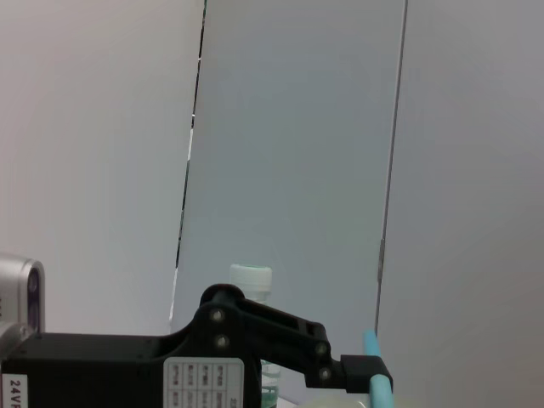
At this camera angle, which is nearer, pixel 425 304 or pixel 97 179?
pixel 425 304

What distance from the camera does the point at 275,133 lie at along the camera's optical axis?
0.72 m

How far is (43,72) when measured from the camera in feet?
2.31

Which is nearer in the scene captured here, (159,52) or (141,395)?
(141,395)

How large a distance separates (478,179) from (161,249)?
51.7cm

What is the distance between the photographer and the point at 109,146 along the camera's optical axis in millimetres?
769

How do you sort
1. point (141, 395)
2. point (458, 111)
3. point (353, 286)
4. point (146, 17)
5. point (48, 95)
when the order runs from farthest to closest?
1. point (146, 17)
2. point (48, 95)
3. point (353, 286)
4. point (458, 111)
5. point (141, 395)

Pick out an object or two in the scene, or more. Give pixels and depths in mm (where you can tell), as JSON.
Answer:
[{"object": "scissors", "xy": [378, 386]}, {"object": "bottle cap", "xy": [251, 276], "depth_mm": 374}]

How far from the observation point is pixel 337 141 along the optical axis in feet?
2.08

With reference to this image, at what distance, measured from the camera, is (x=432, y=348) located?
1.696 feet

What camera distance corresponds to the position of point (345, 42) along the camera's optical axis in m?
0.65

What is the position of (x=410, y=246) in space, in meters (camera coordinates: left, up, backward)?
(-0.140, -0.043, -0.547)

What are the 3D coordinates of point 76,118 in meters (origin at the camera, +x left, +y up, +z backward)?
(0.286, 0.123, -0.736)

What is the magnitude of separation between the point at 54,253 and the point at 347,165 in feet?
1.39

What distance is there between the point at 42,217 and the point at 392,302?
18.93 inches

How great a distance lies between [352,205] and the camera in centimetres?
60.7

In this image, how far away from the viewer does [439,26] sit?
55.3cm

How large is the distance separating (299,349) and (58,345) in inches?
3.57
